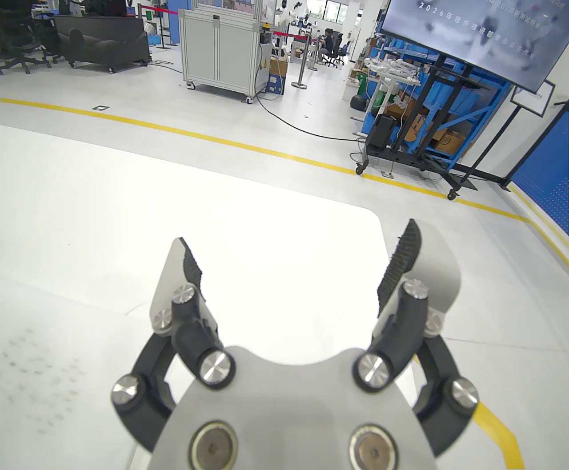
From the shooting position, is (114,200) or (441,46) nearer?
(114,200)

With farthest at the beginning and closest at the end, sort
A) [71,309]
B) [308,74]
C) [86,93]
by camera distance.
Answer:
[308,74] > [86,93] > [71,309]

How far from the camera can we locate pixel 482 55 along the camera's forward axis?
55.07 inches

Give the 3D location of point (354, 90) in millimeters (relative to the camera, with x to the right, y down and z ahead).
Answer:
(1284, -2497, 3793)

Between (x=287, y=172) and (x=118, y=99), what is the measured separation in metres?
2.239

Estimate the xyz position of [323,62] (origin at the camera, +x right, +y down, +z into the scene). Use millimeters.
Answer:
(1092, -4652, 5795)

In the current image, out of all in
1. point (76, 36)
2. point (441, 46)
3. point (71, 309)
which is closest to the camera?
point (71, 309)

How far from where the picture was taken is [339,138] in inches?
96.10

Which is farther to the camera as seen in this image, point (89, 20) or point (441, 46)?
point (89, 20)

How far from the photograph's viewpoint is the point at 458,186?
1.892m

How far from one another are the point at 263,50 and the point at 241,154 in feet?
5.855

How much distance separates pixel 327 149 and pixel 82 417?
7.708 feet

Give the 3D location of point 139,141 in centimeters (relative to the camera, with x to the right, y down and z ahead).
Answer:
(-123.1, -70.8, 170.1)

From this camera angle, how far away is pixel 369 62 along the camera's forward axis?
2290 millimetres

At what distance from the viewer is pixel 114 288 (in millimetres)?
250

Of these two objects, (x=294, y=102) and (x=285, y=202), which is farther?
(x=294, y=102)

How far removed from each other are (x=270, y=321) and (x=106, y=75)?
4.260m

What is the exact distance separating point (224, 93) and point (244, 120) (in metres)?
0.928

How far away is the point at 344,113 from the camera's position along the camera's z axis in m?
3.173

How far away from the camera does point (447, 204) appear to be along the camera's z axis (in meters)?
1.872

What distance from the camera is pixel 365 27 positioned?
513.0 centimetres

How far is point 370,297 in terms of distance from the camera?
0.312 metres

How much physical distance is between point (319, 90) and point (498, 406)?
14.710 feet
